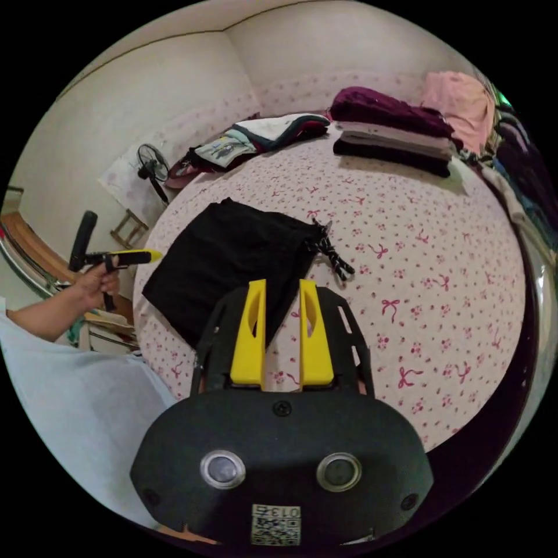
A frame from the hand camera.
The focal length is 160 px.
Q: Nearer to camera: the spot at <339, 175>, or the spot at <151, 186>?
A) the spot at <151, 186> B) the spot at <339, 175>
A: B
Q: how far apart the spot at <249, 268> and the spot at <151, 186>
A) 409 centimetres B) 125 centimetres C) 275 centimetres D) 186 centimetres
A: D
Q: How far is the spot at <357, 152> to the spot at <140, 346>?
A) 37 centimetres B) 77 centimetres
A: B
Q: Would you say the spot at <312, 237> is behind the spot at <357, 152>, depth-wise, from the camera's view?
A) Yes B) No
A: B
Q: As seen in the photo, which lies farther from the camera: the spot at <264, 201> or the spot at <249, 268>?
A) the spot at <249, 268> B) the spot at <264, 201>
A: B
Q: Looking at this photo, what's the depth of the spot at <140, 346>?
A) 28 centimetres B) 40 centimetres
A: A
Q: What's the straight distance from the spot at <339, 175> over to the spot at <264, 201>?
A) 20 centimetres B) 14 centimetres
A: A
